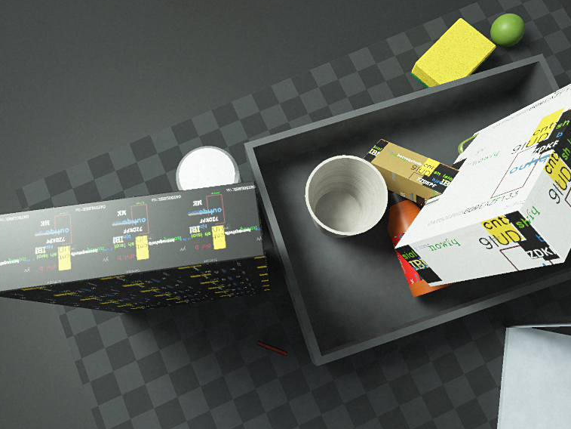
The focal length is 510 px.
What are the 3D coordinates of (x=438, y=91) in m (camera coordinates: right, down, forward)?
(0.183, -0.146, 0.604)

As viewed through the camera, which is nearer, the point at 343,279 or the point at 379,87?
the point at 343,279

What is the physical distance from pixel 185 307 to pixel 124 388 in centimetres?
11.6

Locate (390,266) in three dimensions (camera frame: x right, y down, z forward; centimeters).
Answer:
(13.0, 6.5, 62.6)

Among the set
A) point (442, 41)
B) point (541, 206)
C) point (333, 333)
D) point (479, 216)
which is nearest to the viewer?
point (541, 206)

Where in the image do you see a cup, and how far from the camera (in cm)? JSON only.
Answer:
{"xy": [345, 195], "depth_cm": 64.2}

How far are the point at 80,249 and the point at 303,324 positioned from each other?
0.274 metres

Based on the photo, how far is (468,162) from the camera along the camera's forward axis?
22.02 inches

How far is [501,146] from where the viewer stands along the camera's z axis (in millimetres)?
521

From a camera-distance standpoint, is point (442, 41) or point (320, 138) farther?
point (442, 41)

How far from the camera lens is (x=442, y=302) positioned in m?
0.617

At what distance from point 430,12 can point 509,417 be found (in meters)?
1.337

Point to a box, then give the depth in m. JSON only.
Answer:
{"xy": [508, 196], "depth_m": 0.421}

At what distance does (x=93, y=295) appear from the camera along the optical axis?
40.9 centimetres

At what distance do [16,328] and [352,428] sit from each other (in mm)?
1101

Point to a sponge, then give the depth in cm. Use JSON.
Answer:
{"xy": [453, 56], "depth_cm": 66.4}

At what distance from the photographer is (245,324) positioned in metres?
0.610

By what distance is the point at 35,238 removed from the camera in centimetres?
33.3

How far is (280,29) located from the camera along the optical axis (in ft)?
5.125

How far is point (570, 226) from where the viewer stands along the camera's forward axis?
0.412 m
